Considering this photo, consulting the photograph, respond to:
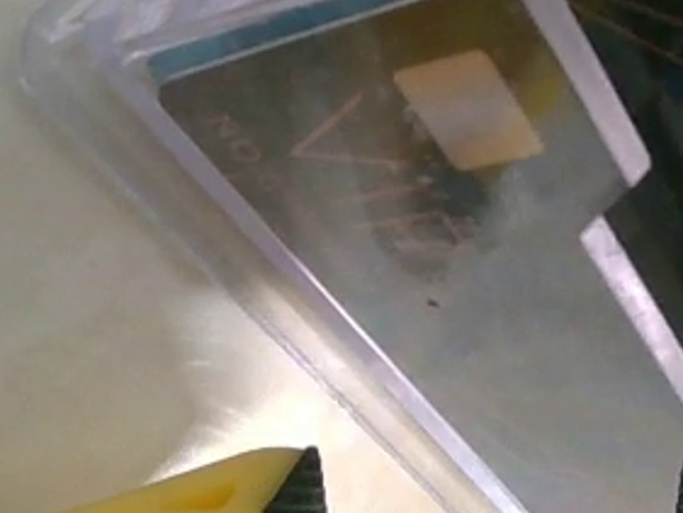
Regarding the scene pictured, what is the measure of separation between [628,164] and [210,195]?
0.146 ft

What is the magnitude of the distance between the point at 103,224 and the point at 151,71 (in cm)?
1.8

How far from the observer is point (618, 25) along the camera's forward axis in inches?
2.42

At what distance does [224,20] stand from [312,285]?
3.4cm

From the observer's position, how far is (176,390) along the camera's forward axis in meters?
0.102

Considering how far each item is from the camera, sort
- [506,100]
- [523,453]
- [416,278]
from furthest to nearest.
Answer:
[523,453]
[416,278]
[506,100]

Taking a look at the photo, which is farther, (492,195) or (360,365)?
(360,365)

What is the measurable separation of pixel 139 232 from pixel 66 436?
0.066 feet

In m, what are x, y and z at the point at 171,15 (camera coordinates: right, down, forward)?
(-0.014, -0.020, 0.080)

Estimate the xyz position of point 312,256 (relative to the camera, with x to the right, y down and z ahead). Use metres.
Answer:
(-0.003, 0.000, 0.095)

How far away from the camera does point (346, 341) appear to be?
0.112 meters

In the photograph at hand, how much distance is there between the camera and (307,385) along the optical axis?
0.366 feet

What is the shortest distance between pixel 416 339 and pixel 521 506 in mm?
38

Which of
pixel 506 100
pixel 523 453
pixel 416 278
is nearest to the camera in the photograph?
pixel 506 100

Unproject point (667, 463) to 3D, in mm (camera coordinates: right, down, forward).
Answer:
(35, 22, 101)

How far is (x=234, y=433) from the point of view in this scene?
10.8 cm

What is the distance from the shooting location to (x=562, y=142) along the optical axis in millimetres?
69

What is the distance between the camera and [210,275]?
0.101 metres

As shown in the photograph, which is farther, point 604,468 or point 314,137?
point 604,468

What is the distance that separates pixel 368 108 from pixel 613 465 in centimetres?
5.5

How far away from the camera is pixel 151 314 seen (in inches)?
3.89

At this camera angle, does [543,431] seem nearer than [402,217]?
No

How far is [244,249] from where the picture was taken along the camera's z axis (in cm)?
10.3
